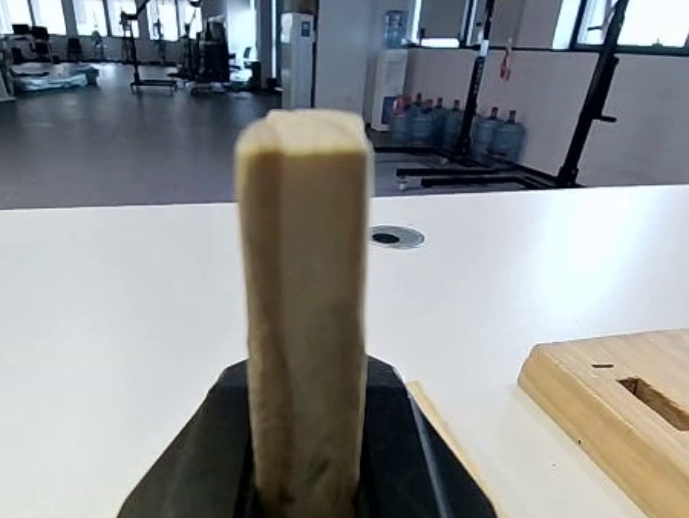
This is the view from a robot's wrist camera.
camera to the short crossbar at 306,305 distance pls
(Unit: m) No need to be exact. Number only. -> 0.06
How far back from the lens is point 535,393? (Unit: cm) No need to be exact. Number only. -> 23
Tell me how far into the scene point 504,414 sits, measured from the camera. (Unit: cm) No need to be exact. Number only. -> 22
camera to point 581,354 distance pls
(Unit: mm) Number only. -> 232
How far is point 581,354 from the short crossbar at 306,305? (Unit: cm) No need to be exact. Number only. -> 22
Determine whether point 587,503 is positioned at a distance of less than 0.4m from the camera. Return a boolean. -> true
